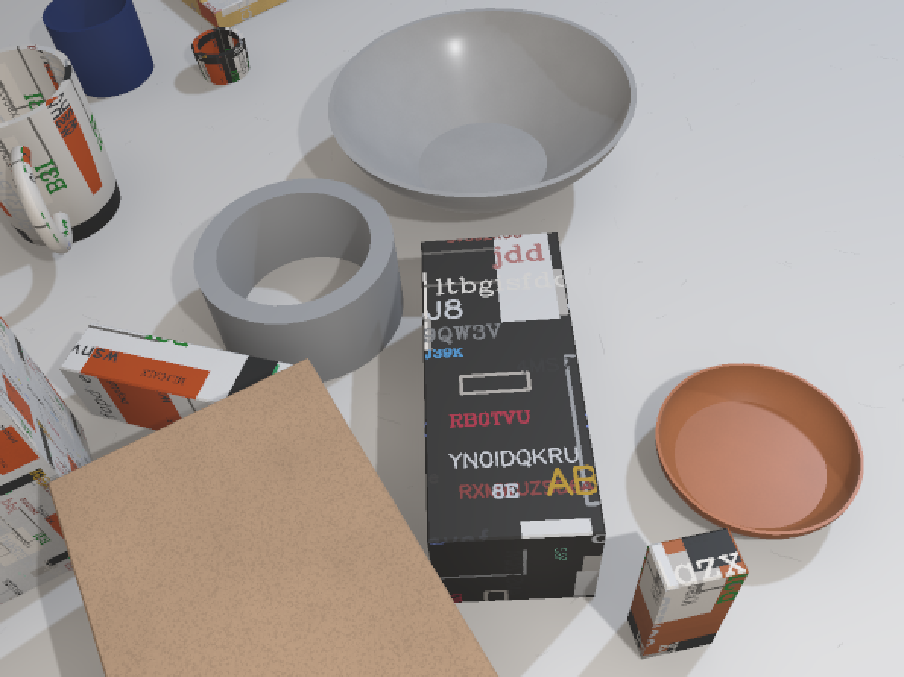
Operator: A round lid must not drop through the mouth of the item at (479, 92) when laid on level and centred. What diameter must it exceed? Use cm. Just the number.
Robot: 16
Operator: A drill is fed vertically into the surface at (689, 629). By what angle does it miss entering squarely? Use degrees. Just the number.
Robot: 90
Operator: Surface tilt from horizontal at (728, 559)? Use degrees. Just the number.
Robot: 0
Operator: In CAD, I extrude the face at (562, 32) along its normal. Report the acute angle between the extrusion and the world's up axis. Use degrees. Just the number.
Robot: 65
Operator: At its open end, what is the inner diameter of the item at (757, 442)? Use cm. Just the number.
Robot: 8
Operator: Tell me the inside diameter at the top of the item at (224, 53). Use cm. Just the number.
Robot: 3
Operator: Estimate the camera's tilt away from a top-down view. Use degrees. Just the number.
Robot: 38
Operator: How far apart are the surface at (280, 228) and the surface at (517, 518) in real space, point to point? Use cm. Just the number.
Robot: 22
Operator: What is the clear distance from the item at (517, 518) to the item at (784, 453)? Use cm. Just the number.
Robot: 3
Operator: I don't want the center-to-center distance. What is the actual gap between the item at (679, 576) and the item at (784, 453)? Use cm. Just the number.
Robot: 3
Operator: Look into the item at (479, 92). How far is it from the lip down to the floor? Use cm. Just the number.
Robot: 5
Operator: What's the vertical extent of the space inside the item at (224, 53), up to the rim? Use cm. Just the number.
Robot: 2
